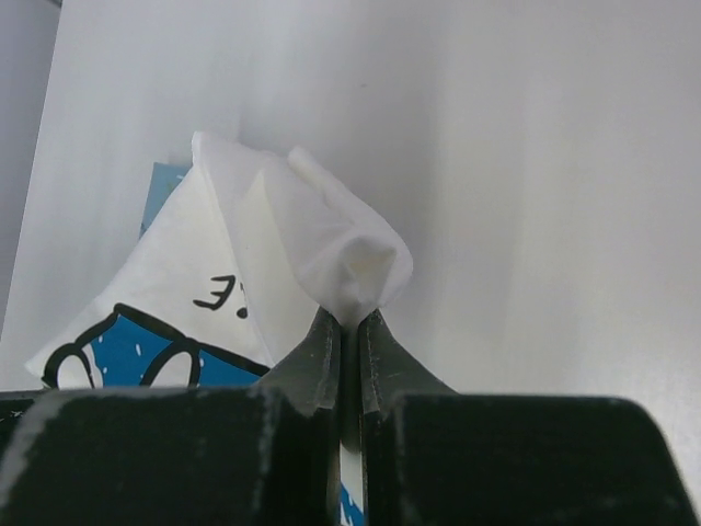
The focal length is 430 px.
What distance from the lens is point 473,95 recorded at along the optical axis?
14.18 inches

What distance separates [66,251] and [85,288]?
62 mm

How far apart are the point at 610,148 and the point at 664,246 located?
0.08 m

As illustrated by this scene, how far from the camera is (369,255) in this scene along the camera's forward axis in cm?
15.0

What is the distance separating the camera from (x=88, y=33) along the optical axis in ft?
1.83

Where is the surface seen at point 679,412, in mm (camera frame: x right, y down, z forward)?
(215, 101, 278)

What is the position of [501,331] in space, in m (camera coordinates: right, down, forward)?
(0.112, 0.055, 0.325)

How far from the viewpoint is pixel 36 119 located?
1.951 ft

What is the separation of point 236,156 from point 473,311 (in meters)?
0.21

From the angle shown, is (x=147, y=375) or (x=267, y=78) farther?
(x=267, y=78)

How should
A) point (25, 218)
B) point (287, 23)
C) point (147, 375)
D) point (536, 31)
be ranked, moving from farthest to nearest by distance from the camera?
point (25, 218), point (287, 23), point (536, 31), point (147, 375)

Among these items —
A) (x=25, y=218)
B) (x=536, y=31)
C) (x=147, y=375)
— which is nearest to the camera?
(x=147, y=375)

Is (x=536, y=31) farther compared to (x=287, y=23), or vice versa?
(x=287, y=23)

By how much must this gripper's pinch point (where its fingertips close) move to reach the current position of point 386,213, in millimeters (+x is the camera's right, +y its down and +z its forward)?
(30, -56, 221)

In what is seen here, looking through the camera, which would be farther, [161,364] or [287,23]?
[287,23]

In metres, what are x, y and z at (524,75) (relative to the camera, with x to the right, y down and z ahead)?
(0.139, -0.147, 0.348)

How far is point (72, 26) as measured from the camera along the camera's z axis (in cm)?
57.3

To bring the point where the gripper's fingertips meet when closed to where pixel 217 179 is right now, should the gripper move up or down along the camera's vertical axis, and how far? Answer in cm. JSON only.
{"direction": "up", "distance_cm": 6.5}

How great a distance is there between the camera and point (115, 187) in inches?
19.89

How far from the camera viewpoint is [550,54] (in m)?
0.34

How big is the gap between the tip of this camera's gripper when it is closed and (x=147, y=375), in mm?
202

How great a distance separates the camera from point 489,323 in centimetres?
32.9

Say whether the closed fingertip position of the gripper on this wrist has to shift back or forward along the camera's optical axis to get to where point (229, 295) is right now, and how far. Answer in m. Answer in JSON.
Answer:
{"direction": "forward", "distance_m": 0.140}

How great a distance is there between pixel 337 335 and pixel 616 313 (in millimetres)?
262

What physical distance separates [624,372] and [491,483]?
12.64 inches

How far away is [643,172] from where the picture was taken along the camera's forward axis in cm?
30.2

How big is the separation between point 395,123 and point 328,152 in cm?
6.8
